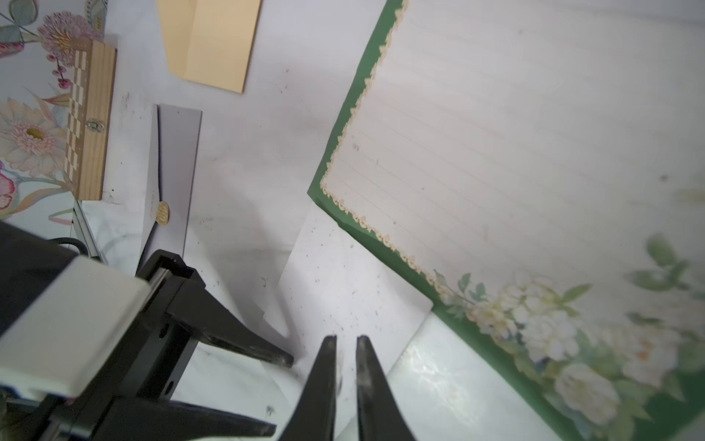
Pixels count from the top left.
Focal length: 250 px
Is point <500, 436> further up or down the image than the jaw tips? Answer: down
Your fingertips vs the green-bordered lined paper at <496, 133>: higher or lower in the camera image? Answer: lower
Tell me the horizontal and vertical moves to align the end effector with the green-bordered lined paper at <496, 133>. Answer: right by 0.064 meters, up by 0.069 meters
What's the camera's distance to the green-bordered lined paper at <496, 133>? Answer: approximately 0.104 meters
